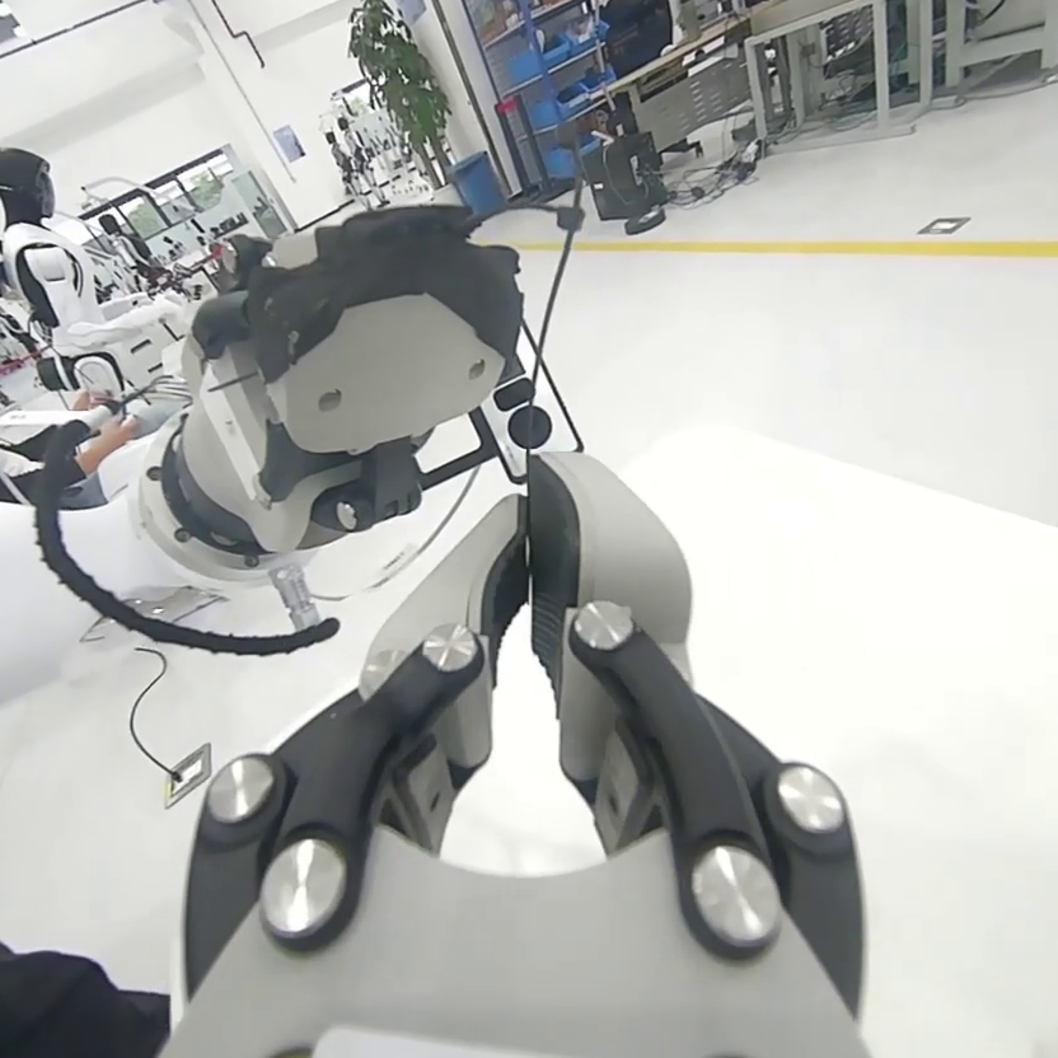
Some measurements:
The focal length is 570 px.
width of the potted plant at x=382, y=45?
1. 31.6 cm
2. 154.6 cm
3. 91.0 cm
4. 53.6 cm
4
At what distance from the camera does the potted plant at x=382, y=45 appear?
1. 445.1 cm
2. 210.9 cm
1
